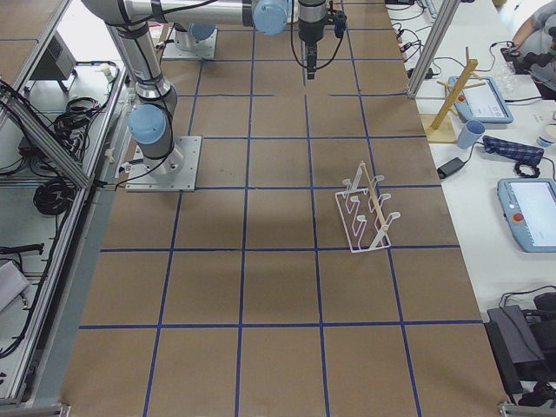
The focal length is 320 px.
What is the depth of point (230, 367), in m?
0.893
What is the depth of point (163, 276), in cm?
102.0
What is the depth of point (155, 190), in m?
1.178
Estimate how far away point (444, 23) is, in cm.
111.7
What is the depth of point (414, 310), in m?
0.962
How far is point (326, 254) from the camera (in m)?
1.053
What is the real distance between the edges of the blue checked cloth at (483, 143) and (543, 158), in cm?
24.3
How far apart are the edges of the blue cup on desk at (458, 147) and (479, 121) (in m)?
0.131
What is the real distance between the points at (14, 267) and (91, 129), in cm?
99.9
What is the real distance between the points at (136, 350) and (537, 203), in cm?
146.8
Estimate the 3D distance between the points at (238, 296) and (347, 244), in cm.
39.5
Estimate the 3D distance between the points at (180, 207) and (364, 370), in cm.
78.7
